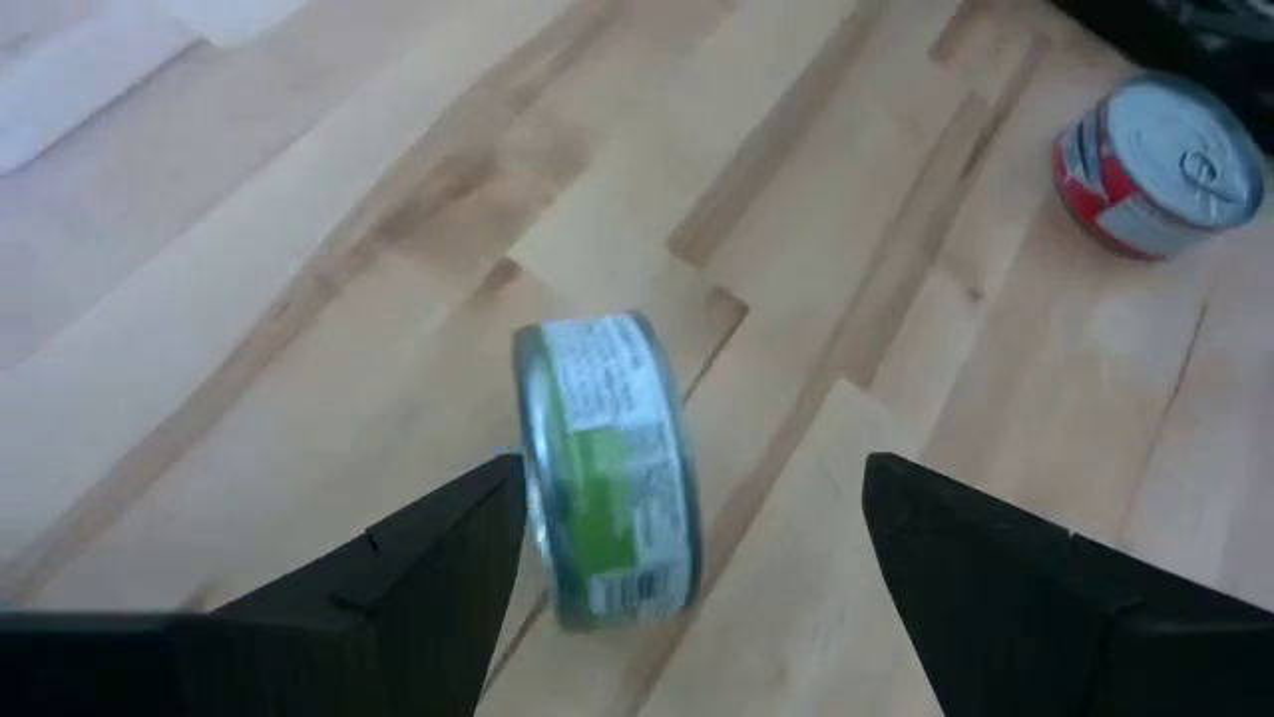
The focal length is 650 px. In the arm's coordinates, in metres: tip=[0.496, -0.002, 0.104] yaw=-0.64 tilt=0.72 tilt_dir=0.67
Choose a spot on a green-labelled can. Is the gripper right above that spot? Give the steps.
Green-labelled can: at (604, 465)
Where the gripper would land: (652, 504)
Error right in the picture ≈ -0.011 m
Error up in the picture ≈ 0.008 m
Picture right, in the arm's axes = (cos(yaw), sin(yaw)) = (cos(-0.64), sin(-0.64)) = (0.802, -0.597)
Picture up, in the arm's axes = (-sin(yaw), cos(yaw)) = (0.597, 0.802)
Move = error right × picture right + error up × picture up = -0.011 × (0.802, -0.597) + 0.008 × (0.597, 0.802) = (-0.004, 0.013) m
Goal = tip + move = (0.496, -0.002) + (-0.004, 0.013) = (0.492, 0.011) m
Length of the move = √((-0.004)² + 0.013²) = 0.014 m
Lined up (within 0.02 m)? 0.014 < 0.02, so yes
